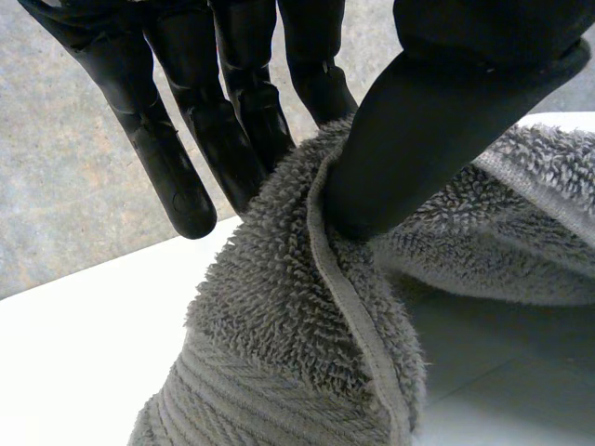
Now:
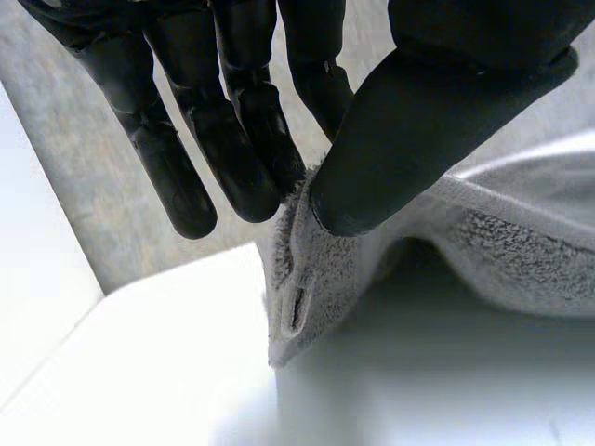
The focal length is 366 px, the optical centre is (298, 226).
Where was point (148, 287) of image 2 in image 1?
[13, 316]
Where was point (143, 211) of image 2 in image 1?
[11, 231]
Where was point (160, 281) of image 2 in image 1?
[28, 308]
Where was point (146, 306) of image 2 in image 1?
[5, 339]
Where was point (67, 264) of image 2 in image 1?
out of view
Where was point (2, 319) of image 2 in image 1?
out of view
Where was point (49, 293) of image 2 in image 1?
out of view
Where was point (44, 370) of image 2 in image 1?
out of view
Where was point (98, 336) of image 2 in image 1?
out of view
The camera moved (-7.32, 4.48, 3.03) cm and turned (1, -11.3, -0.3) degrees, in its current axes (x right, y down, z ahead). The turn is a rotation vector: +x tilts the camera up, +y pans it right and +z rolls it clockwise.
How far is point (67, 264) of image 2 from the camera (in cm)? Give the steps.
Match in image 1: out of view, so can't triangulate
Estimated depth ≈ 55.2 cm
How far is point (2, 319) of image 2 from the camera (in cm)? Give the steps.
Match in image 1: out of view, so can't triangulate
Estimated depth ≈ 41.0 cm
